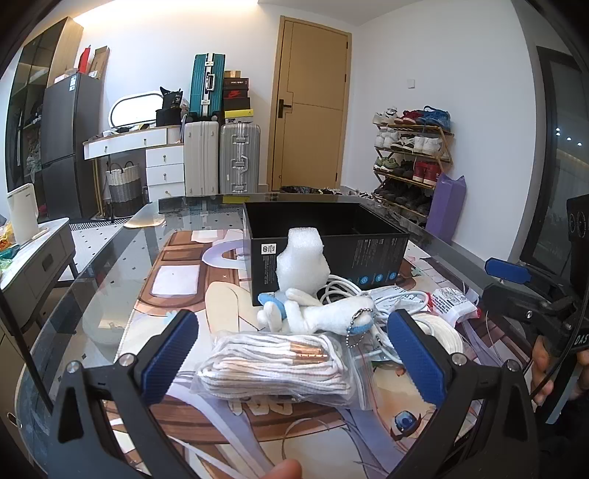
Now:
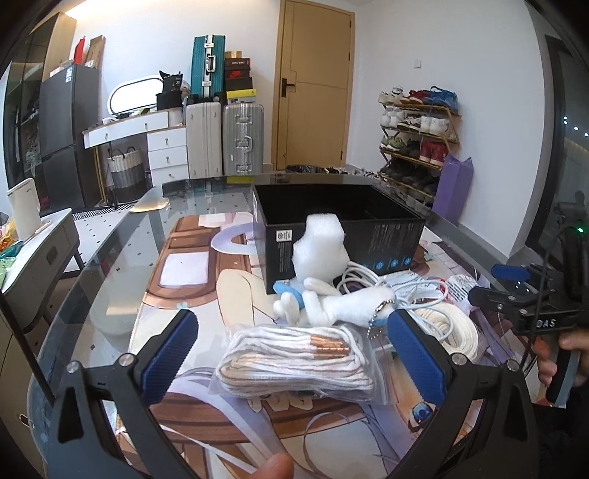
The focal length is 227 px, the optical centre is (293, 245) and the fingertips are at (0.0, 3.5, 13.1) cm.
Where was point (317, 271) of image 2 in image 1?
[298, 282]
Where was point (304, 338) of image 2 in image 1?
[284, 345]
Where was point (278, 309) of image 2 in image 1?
[261, 319]
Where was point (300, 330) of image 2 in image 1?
[281, 337]
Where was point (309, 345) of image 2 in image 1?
[289, 351]
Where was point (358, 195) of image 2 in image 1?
[346, 213]
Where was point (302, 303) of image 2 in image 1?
[284, 313]
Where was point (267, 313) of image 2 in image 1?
[252, 323]
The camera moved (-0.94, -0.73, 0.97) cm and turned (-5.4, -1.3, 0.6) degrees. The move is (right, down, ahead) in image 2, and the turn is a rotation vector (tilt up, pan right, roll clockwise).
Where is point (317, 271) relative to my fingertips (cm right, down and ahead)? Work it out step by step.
Same point in image 1: (298, 282)
Lens distortion: small
Corrected for the turn = (298, 282) rotated by (5.4, 1.3, -0.6) degrees = (303, 260)
Shift in x = 303 - 317 = -14 px
Pixels from centre = 303 - 293 = 10 px
Depth = (focal length * move right - pixels from centre * move ahead) / shift = (227 * (-0.94) - 10 * 0.97) / (-14) = (-213.38 - 9.7) / (-14) = -223.08 / (-14) = 15.9 cm
Right of the camera = (x - centre x) * depth / focal length = (317 - 293) * 15.9 / 227 = 1.7 cm
Down from the camera = (y - centre y) * depth / focal length = (271 - 245) * 15.9 / 227 = 1.8 cm
Offset = (right, down, depth) - fingertips = (1.7, 1.8, 15.9) - (0.0, 3.5, 13.1) = (1.7, -1.7, 2.8) cm
Is that point where the fingertips would close? no
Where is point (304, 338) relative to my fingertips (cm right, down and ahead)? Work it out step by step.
Same point in image 1: (284, 345)
Lens distortion: too large to triangulate
Estimated depth ≈ 13.6 cm
Right of the camera ≈ 0.7 cm
Down from the camera ≈ 6.0 cm
Offset = (right, down, depth) - fingertips = (0.7, 6.0, 13.6) - (0.0, 3.5, 13.1) = (0.7, 2.5, 0.5) cm
Is that point where the fingertips would close? no
